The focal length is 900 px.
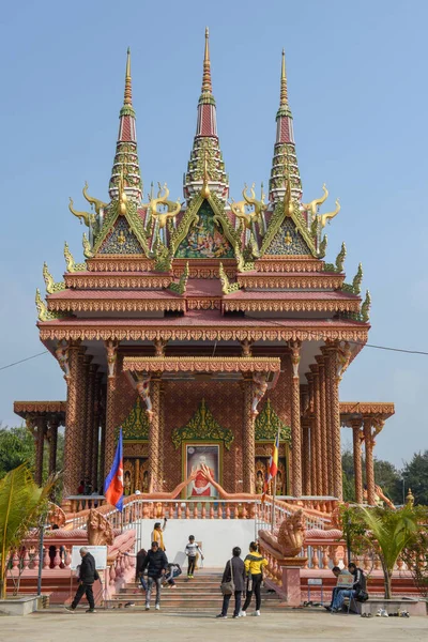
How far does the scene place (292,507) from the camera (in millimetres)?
21328

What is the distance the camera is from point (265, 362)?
83.3 ft

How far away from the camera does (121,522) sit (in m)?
19.2

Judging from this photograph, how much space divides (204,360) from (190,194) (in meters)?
9.66

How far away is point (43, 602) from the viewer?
14.7 m

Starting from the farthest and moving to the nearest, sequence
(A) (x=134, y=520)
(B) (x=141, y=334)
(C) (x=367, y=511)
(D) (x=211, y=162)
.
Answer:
1. (D) (x=211, y=162)
2. (B) (x=141, y=334)
3. (A) (x=134, y=520)
4. (C) (x=367, y=511)

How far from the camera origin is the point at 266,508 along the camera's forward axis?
21.4 m

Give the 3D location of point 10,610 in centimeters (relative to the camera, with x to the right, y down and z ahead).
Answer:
(-303, 431, 1340)

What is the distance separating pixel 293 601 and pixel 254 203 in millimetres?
18206

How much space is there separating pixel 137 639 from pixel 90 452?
815 inches

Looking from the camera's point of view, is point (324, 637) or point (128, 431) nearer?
point (324, 637)

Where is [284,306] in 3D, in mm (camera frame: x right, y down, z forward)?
(2153, -444, 27641)

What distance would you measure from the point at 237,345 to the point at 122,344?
376 centimetres

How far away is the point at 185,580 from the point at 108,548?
2.30m

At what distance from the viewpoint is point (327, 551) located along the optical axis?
17.4m

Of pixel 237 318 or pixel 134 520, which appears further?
pixel 237 318

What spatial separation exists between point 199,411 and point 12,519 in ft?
49.8

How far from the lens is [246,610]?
14461mm

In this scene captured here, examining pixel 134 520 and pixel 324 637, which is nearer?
pixel 324 637

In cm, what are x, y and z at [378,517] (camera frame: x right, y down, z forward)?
(279, 333, 1527)

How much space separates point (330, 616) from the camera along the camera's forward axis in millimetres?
13680

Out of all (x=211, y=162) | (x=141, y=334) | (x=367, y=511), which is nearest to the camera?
(x=367, y=511)

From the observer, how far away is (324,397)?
28531mm
